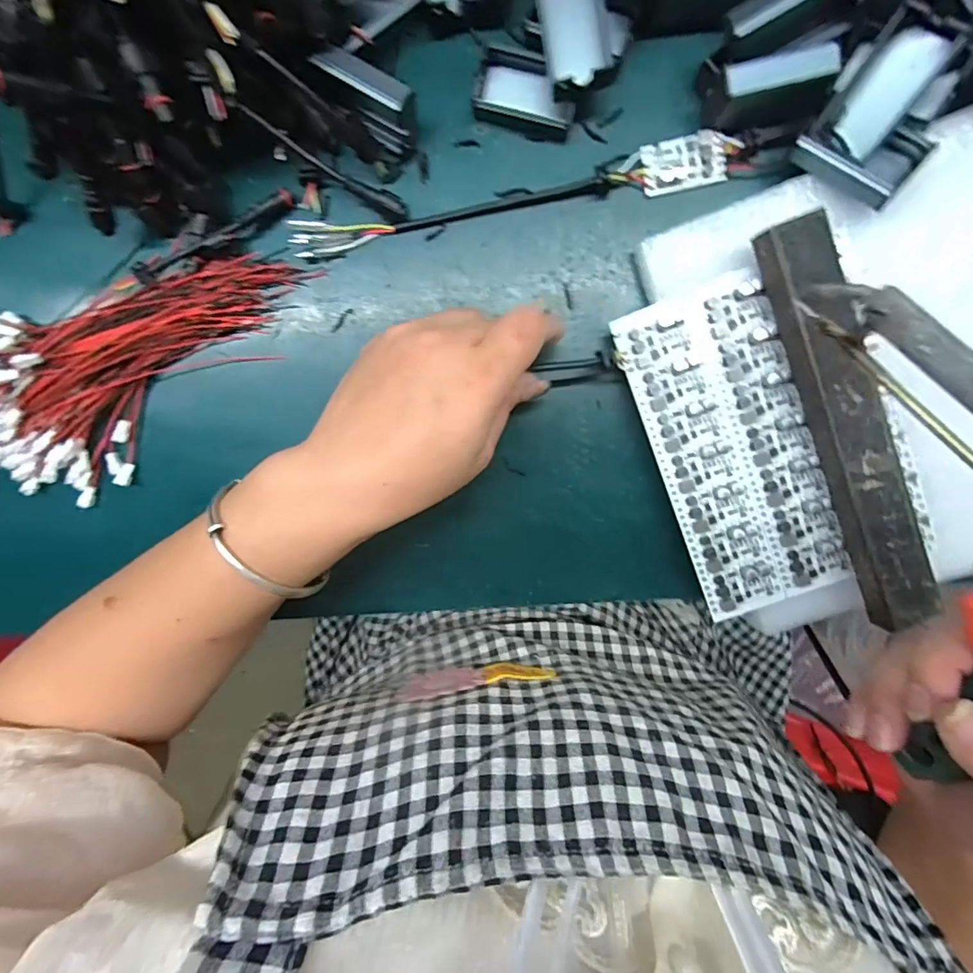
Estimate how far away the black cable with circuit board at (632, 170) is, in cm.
26.4
